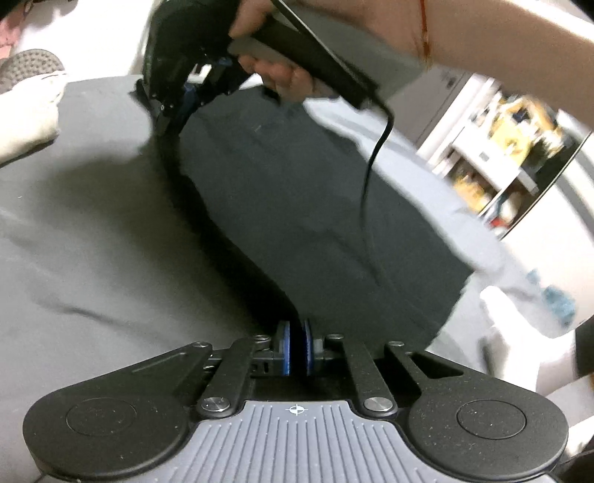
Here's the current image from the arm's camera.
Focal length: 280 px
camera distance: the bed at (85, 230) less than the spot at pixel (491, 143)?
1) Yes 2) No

1)

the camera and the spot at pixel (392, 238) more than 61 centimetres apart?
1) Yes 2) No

2)

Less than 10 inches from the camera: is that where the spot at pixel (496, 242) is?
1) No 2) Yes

1)

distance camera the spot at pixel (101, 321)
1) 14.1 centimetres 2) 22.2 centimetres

1)

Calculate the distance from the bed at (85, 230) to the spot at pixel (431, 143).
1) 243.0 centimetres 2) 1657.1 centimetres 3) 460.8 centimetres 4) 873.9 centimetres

1)

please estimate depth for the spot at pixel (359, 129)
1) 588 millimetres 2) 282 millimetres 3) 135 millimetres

1)

